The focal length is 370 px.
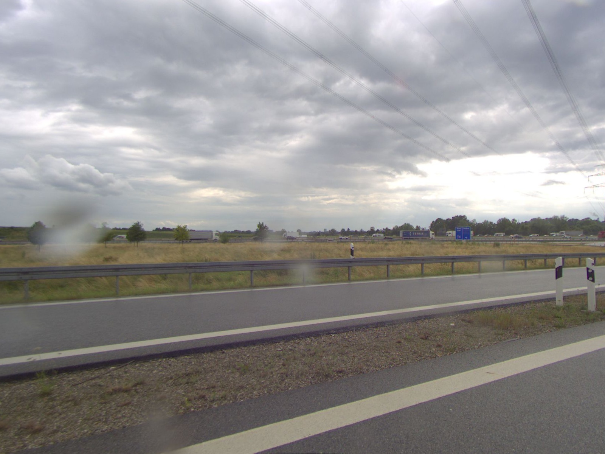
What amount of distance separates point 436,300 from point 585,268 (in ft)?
10.2

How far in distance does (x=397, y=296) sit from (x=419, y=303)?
46.7 inches

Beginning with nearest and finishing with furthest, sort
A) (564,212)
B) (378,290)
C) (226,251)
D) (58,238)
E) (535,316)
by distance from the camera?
(535,316), (564,212), (378,290), (226,251), (58,238)

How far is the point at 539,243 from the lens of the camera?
803cm

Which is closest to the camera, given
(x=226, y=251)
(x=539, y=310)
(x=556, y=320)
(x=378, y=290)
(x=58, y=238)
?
(x=556, y=320)

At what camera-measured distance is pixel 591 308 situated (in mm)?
7348

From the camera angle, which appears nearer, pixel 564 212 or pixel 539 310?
pixel 539 310

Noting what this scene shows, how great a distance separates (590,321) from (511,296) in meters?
1.55

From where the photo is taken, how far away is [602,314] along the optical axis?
7.18 metres

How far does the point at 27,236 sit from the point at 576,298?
87.9m

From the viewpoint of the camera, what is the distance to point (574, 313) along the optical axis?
702cm

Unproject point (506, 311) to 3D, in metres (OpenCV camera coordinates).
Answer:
(3.84, 1.52, 6.87)

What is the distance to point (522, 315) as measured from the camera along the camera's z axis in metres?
6.58

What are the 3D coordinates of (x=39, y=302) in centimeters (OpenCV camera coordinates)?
(-603, 168, 876)

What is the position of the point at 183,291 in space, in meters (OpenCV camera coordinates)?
(-3.23, 1.68, 10.24)

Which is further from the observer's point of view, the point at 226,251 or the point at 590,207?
the point at 226,251

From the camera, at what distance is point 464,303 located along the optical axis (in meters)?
7.87

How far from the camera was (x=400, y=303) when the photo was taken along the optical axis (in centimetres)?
776

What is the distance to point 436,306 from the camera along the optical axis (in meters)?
7.75

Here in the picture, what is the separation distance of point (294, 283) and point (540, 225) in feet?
22.7

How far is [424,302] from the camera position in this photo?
7.73 m

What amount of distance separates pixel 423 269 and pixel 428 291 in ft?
26.9

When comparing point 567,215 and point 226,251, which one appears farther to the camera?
point 226,251
